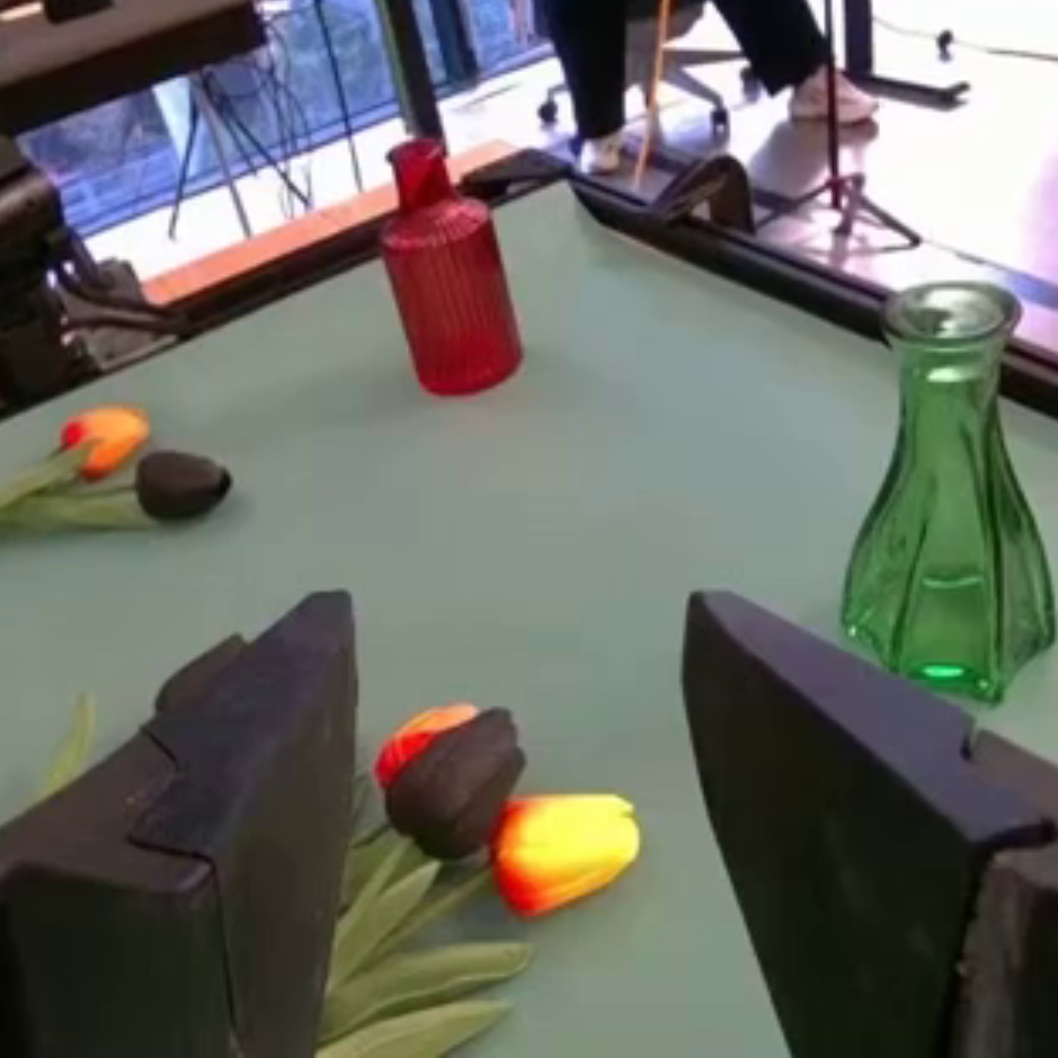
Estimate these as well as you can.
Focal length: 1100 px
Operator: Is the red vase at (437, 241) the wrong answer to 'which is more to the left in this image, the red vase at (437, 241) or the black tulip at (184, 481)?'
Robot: Yes
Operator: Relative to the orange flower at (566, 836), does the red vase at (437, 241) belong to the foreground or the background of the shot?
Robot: The background
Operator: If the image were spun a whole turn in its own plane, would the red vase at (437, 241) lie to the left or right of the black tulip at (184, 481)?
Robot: Right
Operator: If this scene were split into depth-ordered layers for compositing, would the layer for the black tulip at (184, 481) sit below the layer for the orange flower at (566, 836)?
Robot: Yes
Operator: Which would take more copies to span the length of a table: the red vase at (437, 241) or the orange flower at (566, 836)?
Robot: The orange flower
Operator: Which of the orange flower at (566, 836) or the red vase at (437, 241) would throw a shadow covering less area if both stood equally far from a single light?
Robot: The orange flower
